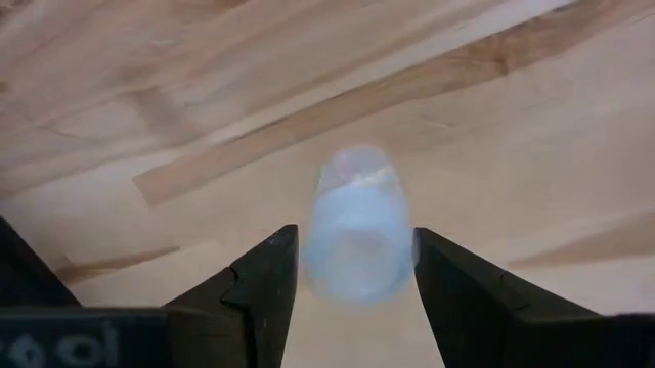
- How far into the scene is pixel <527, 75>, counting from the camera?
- 12.6 centimetres
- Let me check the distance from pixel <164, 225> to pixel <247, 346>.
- 12.9 centimetres
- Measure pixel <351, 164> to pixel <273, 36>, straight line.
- 6.0 centimetres
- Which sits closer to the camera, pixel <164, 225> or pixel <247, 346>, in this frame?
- Pixel <247, 346>
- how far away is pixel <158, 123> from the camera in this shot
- 14.5 centimetres
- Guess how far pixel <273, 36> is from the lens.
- 12.7 centimetres
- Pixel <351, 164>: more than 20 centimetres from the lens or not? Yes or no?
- No
